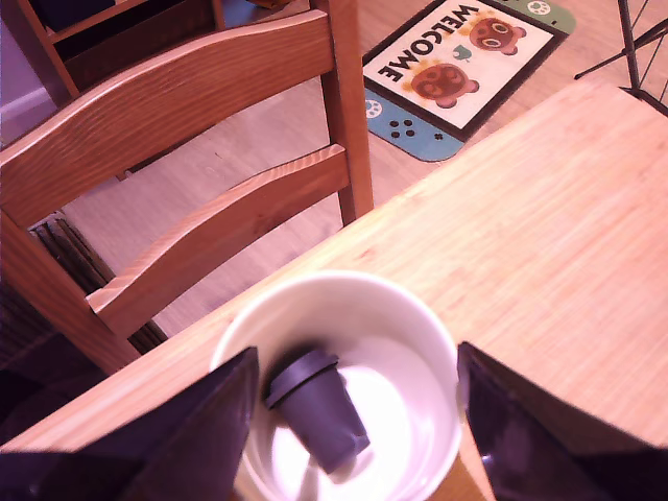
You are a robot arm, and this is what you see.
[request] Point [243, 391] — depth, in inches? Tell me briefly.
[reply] Point [243, 391] lies at roughly 4.4 in from the camera.
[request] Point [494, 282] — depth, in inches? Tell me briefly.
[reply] Point [494, 282] lies at roughly 10.1 in from the camera.
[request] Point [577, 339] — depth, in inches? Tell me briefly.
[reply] Point [577, 339] lies at roughly 9.4 in from the camera.
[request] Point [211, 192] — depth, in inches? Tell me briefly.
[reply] Point [211, 192] lies at roughly 47.5 in from the camera.
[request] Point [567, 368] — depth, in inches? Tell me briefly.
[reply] Point [567, 368] lies at roughly 9.1 in from the camera.
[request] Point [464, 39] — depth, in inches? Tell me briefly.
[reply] Point [464, 39] lies at roughly 59.4 in from the camera.
